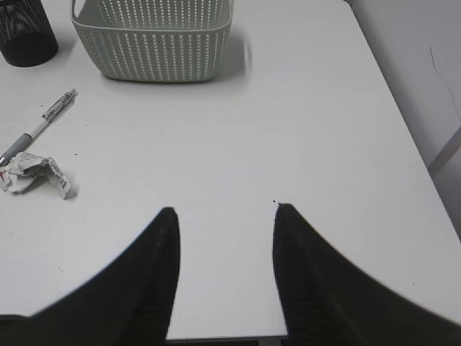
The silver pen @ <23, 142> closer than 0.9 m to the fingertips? yes
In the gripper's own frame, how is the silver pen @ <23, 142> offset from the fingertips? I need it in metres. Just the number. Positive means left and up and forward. 0.237, -0.082, 0.299
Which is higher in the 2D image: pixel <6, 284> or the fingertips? the fingertips
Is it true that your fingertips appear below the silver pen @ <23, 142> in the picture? yes
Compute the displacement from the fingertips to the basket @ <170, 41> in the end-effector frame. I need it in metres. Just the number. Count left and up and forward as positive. 0.065, 0.026, 0.357
